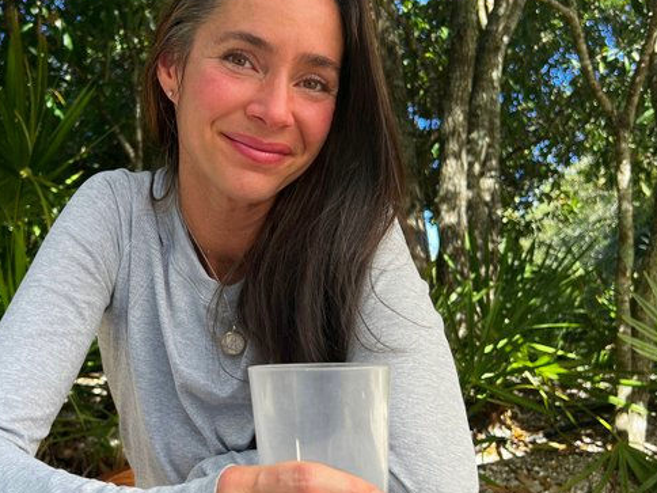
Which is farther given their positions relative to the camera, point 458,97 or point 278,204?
point 458,97

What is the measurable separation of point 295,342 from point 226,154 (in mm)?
249

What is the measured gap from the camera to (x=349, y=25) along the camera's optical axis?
4.47 feet

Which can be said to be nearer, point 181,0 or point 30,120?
point 181,0

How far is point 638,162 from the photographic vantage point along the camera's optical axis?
19.8 feet

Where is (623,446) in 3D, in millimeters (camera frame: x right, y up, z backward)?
(910, -618, -3329)

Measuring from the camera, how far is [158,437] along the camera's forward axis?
1355 mm

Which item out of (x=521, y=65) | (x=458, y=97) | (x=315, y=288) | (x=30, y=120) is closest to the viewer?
(x=315, y=288)

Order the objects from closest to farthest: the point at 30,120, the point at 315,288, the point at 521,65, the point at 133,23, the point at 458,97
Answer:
the point at 315,288, the point at 30,120, the point at 133,23, the point at 458,97, the point at 521,65

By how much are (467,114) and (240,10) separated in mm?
3619

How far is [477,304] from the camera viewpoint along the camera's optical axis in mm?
4027

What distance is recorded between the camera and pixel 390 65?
4697 millimetres

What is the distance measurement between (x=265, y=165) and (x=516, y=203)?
16.5ft

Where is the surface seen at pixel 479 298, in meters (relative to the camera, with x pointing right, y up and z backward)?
(0.53, -0.18, -3.78)

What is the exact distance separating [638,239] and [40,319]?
228 inches

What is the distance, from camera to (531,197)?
20.5ft

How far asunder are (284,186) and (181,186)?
15cm

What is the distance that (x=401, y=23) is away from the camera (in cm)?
536

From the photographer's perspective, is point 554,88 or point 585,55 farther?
point 554,88

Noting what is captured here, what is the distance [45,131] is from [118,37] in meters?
1.16

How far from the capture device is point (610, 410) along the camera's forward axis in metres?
4.35

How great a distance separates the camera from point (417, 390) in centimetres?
110

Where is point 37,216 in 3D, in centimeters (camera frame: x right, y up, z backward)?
(-86, 9, -310)
